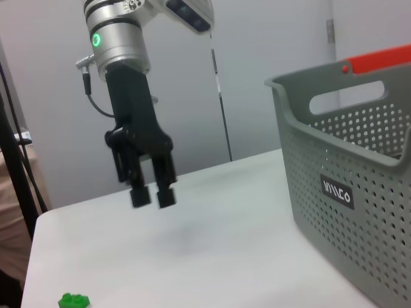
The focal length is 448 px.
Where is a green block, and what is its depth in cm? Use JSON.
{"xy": [74, 303], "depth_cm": 50.4}
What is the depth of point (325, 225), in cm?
48.3
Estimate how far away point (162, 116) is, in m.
0.952
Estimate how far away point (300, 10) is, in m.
0.913
